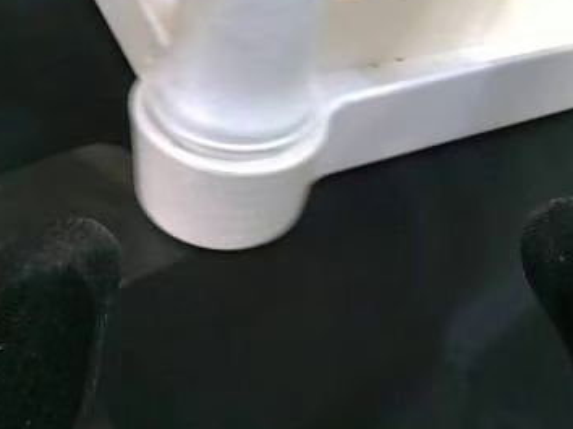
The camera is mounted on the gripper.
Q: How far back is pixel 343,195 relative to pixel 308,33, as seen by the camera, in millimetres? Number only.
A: 65
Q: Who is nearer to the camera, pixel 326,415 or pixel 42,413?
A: pixel 42,413
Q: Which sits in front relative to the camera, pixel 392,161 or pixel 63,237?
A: pixel 63,237
